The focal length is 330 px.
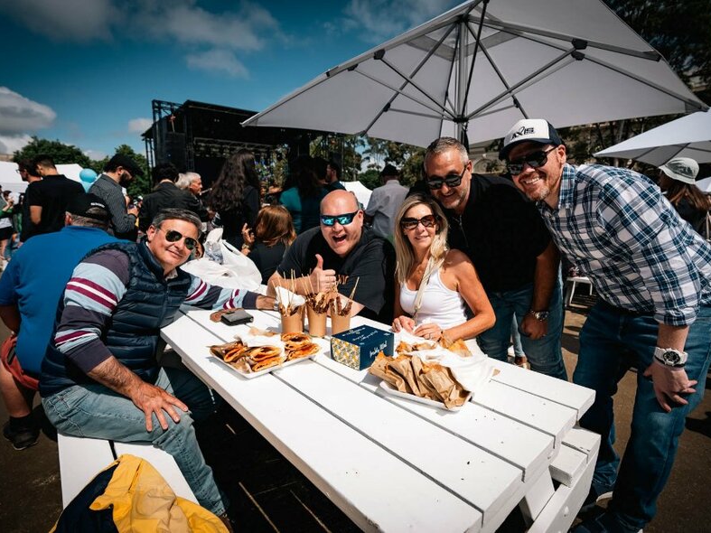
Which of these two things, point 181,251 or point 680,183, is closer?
point 181,251

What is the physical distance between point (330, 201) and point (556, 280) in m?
1.66

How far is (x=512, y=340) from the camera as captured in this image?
4.16 metres

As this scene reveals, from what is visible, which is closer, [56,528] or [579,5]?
[56,528]

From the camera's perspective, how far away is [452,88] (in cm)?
433

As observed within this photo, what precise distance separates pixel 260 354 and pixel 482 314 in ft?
4.47

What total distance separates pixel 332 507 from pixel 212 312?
1491mm

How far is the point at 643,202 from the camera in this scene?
4.70 ft

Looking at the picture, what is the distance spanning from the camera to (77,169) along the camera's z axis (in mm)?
16551

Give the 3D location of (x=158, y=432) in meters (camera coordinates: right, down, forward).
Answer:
(-1.00, 0.84, 1.68)

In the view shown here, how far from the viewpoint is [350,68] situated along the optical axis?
3216 millimetres

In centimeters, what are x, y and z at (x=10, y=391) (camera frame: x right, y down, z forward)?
(-249, 90, 237)

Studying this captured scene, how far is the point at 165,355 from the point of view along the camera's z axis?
8.73 feet

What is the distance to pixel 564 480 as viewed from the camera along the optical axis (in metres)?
1.40

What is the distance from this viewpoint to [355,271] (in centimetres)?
242

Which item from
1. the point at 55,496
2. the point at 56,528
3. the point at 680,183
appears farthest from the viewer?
the point at 680,183

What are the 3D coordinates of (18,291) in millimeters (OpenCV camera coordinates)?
(-2085, 155, 2036)

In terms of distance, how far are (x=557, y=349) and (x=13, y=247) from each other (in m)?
14.2

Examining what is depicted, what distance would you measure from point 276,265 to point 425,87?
290 centimetres

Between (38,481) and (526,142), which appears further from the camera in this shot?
(38,481)

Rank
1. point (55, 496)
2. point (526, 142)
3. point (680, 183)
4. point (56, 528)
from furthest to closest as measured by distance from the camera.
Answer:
point (680, 183)
point (55, 496)
point (526, 142)
point (56, 528)

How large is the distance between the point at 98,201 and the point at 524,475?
9.55 feet

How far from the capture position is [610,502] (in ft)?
5.64
